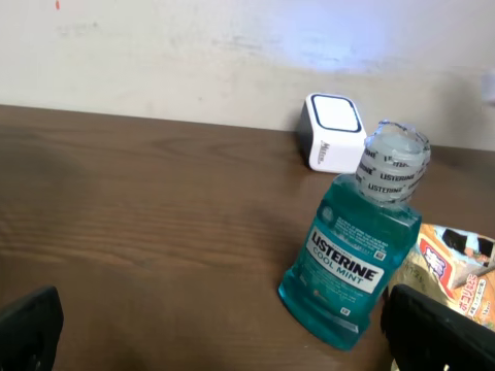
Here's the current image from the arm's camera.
what's the side-to-side gap from the fingers to the Listerine mouthwash bottle @ (360,240)
I need it in cm.

About 9.4 cm right.

What's the along-axis gap between the gripper tips and the Listerine mouthwash bottle @ (360,240) (cm)?

11.3 cm more.

